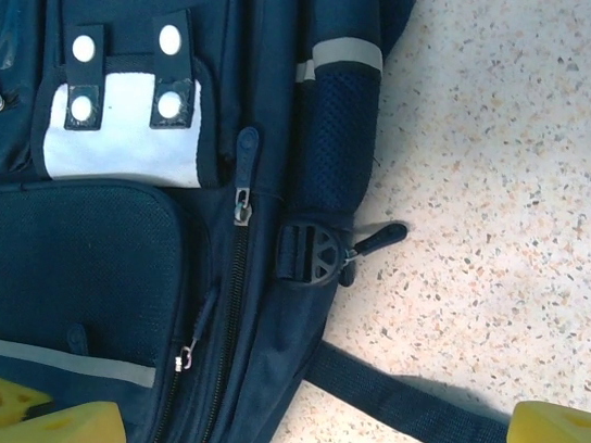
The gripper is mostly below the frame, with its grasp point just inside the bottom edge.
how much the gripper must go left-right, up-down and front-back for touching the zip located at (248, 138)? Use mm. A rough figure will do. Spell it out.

thirty-two millimetres left, then thirty-six millimetres up, then one hundred forty-five millimetres forward

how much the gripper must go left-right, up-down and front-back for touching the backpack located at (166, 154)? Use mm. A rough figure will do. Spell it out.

seventy-eight millimetres left, then twenty-five millimetres up, then one hundred fifty-nine millimetres forward

